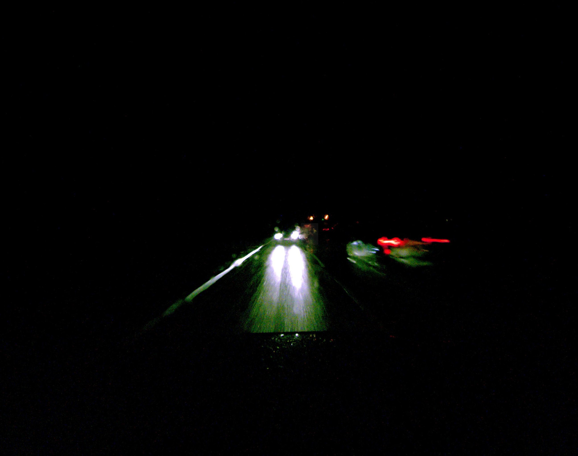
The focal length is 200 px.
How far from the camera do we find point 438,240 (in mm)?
4673

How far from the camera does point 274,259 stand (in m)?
10.9

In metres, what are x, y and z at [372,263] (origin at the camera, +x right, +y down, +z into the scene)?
(2.68, 1.09, 6.60)

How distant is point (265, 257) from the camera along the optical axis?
11.6 metres

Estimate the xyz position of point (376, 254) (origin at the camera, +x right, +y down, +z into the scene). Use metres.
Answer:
(2.65, 0.75, 6.27)

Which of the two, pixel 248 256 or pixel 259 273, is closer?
pixel 259 273

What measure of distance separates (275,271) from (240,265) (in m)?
2.34

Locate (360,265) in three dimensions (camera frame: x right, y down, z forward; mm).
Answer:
(2690, 1366, 7782)

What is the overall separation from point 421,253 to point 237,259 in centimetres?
762

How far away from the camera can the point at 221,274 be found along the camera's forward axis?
699cm

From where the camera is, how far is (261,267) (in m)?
8.75

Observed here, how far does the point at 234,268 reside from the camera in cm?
832

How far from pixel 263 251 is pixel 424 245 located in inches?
435

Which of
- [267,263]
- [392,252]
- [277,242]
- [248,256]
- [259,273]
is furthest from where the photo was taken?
[277,242]

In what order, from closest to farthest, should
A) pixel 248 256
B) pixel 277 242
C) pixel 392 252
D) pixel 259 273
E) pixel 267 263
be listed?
pixel 392 252 < pixel 259 273 < pixel 267 263 < pixel 248 256 < pixel 277 242

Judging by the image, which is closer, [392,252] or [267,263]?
[392,252]

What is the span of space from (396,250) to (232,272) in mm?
5805

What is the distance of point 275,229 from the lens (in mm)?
46897

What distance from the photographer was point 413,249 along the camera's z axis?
473cm

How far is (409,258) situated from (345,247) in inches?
468

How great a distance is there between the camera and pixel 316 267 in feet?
27.9

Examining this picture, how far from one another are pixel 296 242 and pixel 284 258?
10829mm
